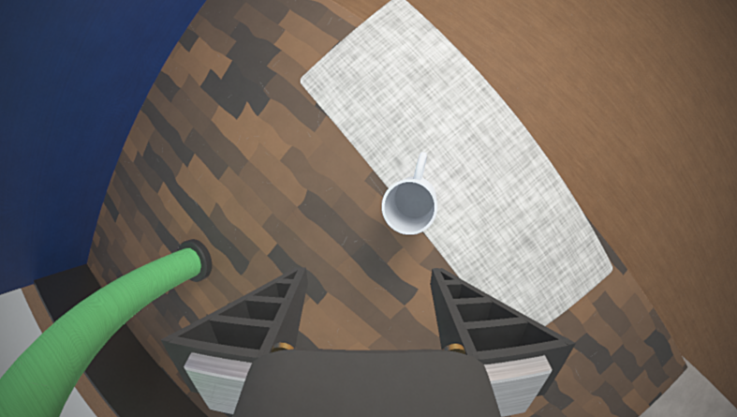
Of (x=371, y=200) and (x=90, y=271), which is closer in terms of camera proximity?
(x=371, y=200)

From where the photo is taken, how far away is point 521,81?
0.97 m

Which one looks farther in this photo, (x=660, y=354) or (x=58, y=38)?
(x=660, y=354)

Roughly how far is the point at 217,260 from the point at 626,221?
54.11 inches

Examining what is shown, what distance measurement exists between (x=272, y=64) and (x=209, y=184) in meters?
0.26

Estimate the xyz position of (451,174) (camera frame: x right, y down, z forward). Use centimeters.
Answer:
(12.8, -5.1, 46.8)

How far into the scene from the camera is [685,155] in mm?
834

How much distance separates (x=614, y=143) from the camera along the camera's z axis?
3.016 ft

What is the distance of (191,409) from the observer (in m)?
0.66

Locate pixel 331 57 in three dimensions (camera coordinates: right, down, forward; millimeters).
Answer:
(-60, -252, 480)

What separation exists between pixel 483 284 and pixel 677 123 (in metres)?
1.26

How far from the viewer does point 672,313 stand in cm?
91.7

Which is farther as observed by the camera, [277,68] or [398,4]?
[277,68]

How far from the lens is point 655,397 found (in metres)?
0.42

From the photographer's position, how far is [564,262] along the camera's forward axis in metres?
0.45

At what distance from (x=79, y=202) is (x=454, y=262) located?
89.7cm

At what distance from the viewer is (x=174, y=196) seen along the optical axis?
58.6cm

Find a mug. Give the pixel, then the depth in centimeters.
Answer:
[411, 202], 48.2 centimeters
